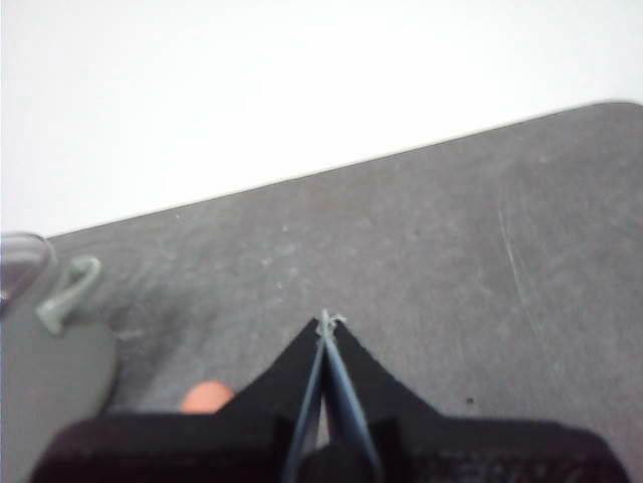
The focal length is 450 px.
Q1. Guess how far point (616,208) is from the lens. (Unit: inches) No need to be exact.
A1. Relative to the camera, point (616,208) sits at a depth of 18 inches.

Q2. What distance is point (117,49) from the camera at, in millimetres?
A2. From the lens, point (117,49) is about 677 millimetres away.

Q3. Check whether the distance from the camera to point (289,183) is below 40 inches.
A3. yes

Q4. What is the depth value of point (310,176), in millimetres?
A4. The range from the camera to point (310,176) is 775 millimetres.

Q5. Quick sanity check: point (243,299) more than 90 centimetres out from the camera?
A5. no

